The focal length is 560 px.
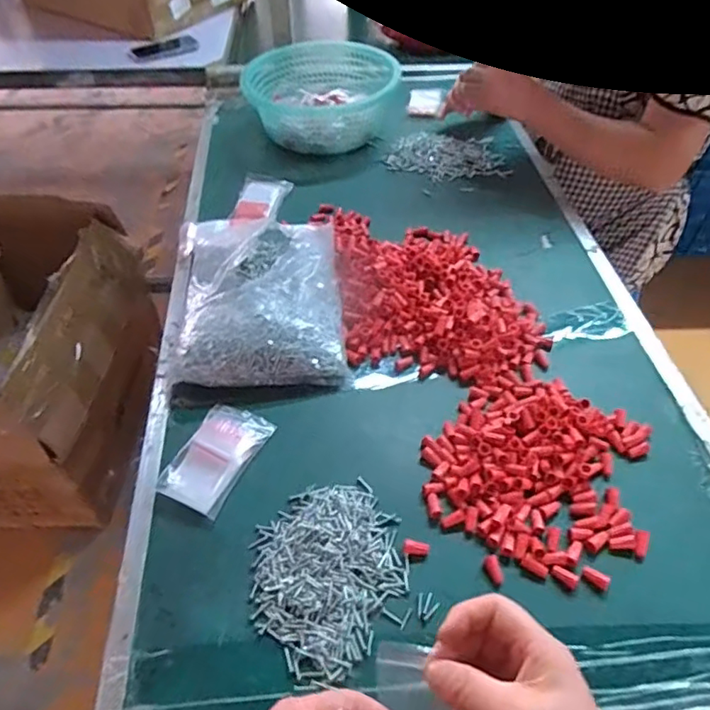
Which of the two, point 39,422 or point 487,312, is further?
point 39,422

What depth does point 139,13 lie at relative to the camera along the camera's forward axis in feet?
4.322

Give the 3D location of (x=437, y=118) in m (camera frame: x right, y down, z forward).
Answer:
(0.152, -0.436, 1.033)

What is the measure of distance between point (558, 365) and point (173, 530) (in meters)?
0.478

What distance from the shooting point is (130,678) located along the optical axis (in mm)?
448

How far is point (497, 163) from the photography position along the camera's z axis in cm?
96.9

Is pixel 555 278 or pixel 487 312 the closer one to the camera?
pixel 487 312

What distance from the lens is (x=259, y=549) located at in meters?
0.511

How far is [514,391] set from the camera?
2.060ft

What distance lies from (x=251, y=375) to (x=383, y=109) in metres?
0.611

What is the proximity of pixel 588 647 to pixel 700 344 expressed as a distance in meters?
1.560

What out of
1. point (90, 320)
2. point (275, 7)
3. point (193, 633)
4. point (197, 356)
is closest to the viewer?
point (193, 633)

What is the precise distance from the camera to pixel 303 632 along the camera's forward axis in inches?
18.13

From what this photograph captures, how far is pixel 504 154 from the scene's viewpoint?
98.6cm

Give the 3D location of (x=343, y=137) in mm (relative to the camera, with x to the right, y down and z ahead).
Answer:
(-20, -374, 964)

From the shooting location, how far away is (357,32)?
5.413 ft

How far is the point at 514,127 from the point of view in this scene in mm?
1033

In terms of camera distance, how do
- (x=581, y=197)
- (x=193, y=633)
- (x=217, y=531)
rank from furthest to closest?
1. (x=581, y=197)
2. (x=217, y=531)
3. (x=193, y=633)

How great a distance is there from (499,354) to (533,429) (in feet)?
0.374

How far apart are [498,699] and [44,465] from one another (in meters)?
1.063

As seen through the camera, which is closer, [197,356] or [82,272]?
[197,356]

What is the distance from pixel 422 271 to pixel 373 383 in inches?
7.19

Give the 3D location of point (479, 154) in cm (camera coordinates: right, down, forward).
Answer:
(21.9, -35.2, 98.5)
